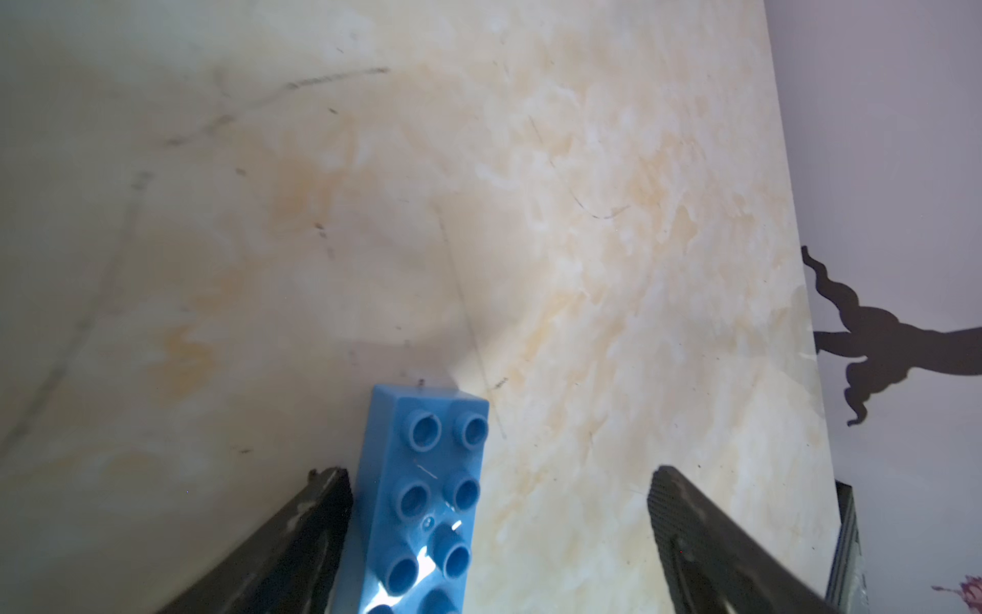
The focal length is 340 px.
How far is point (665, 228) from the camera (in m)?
0.216
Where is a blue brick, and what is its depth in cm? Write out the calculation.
Location: (417, 487)
Edges: (355, 495), (474, 511)
Size in the image = √((474 - 355)² + (511 - 495)²) = 120 px
Real size ≈ 3.3 cm
Distance = focal length · real size / size in the image = 340 · 3.3 / 120 = 9.3 cm
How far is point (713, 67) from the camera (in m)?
0.275
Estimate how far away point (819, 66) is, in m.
0.396
